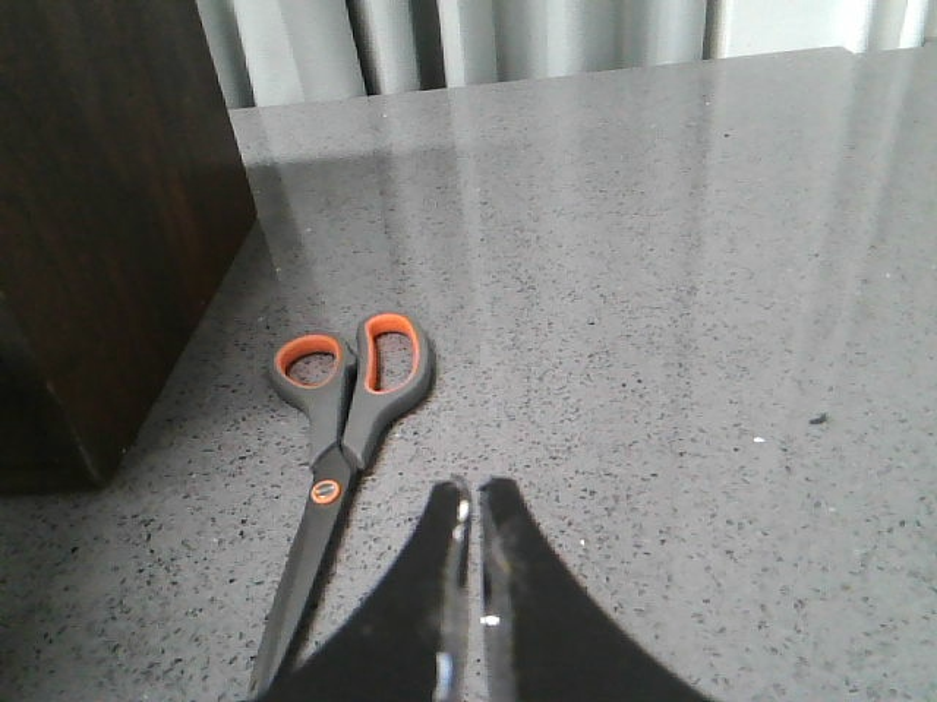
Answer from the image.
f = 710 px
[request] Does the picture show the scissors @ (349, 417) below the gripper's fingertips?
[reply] No.
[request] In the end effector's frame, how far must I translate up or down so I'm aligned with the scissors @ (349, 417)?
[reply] You'd move 68 mm down.
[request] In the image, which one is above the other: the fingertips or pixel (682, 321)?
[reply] In the image, pixel (682, 321) is above the fingertips.
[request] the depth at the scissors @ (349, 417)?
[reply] I'd say 304 mm.
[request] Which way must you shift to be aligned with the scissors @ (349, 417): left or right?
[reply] That's left.
